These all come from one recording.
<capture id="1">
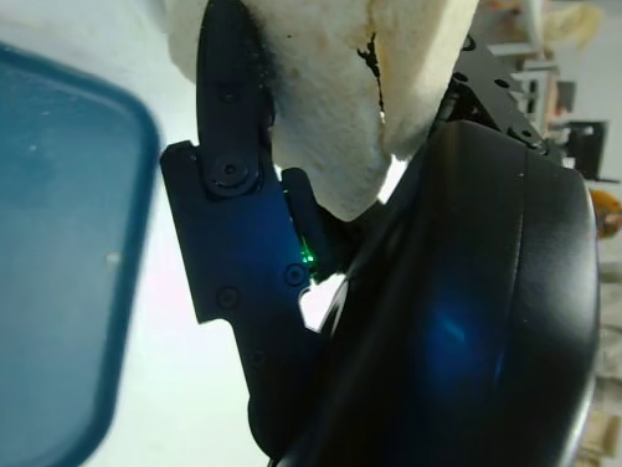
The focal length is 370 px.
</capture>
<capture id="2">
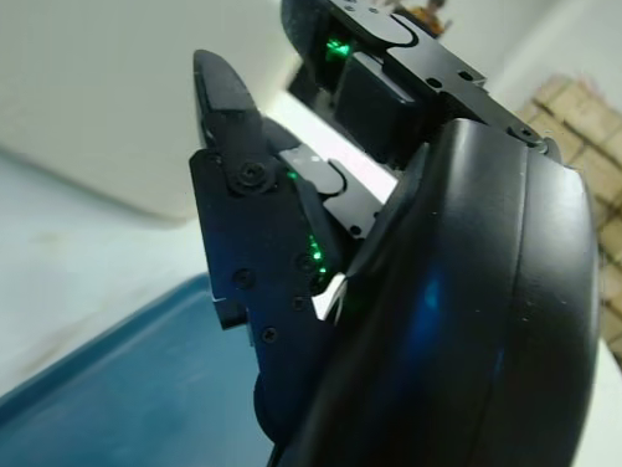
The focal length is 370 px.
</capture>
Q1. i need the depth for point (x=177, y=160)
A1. 26.1cm

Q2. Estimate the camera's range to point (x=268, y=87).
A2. 23.7cm

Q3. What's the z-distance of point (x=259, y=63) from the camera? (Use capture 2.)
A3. 22.6cm

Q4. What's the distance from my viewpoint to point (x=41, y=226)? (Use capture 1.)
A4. 23.1cm

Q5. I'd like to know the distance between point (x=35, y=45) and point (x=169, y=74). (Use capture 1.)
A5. 8.6cm

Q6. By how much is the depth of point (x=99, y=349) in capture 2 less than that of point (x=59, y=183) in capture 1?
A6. 5.0cm

